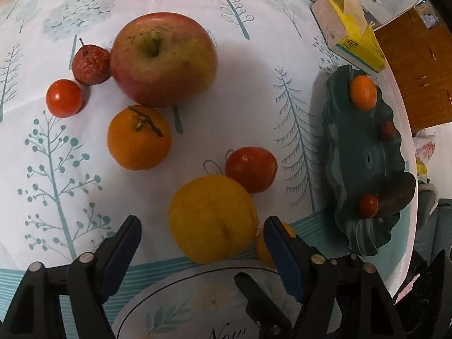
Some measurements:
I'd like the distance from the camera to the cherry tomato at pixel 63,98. approximately 100mm
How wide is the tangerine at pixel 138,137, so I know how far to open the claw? approximately 38mm
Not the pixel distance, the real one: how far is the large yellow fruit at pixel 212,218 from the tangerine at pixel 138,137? approximately 57mm
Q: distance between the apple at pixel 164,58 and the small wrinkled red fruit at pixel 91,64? approximately 62mm
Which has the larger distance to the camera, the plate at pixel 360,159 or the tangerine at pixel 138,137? the plate
